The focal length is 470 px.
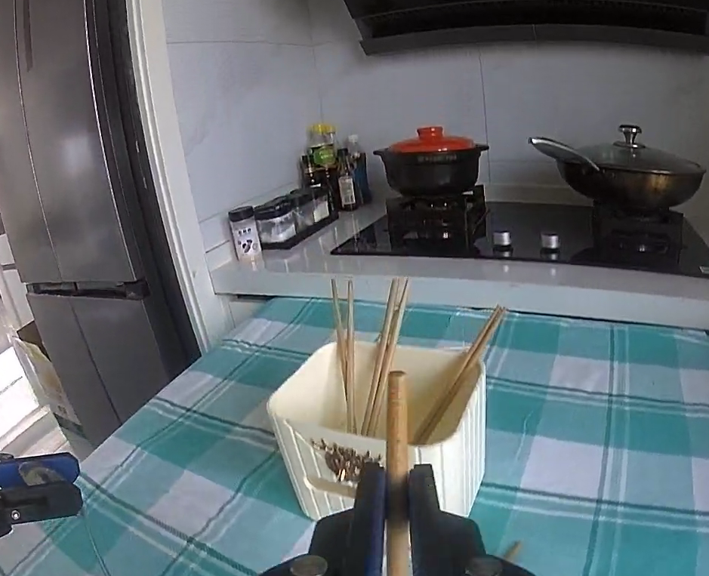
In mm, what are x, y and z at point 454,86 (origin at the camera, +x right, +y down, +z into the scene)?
(254, -551, 1150)

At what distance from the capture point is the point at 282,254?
0.986 metres

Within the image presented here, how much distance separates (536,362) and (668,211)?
473mm

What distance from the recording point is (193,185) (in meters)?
0.913

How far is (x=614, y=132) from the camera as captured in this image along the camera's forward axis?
3.294 ft

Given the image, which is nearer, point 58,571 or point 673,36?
point 58,571

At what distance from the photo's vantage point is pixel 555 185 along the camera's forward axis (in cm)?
113.3

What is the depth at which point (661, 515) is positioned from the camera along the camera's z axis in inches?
12.30

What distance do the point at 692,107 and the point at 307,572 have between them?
127.4 cm

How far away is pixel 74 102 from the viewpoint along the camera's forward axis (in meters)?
0.890

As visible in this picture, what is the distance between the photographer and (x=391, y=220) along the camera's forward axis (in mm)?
1004

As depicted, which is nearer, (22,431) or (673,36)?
(673,36)

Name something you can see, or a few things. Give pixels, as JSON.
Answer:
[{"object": "single chopstick", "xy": [399, 555]}]

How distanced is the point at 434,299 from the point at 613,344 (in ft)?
0.978

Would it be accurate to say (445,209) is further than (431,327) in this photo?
Yes

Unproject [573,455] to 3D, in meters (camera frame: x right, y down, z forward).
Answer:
(0.222, 0.167, 0.412)

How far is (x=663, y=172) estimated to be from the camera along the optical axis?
2.184 feet

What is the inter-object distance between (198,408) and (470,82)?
3.359 ft
